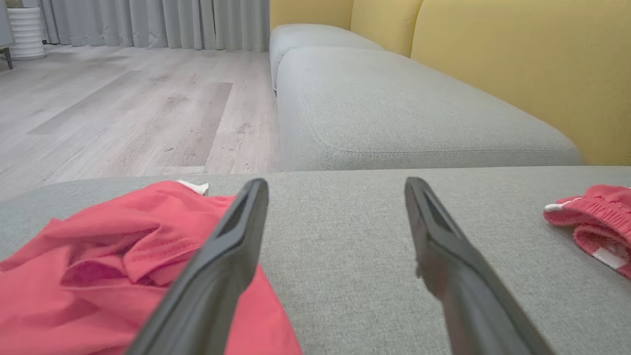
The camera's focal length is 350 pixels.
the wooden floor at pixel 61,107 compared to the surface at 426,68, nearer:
surface at 426,68
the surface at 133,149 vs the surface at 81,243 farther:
surface at 133,149
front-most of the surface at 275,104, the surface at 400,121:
surface at 400,121
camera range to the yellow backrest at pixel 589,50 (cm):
67
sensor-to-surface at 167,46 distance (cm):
333
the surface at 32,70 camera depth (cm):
227
